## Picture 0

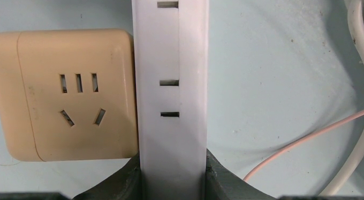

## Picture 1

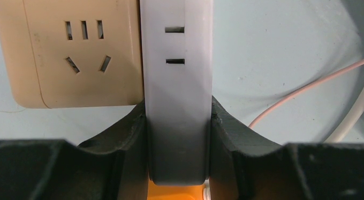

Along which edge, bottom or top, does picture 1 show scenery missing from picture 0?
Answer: Bottom.
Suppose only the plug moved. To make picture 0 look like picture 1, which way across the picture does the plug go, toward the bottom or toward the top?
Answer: Toward the top.
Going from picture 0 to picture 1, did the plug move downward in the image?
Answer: No.
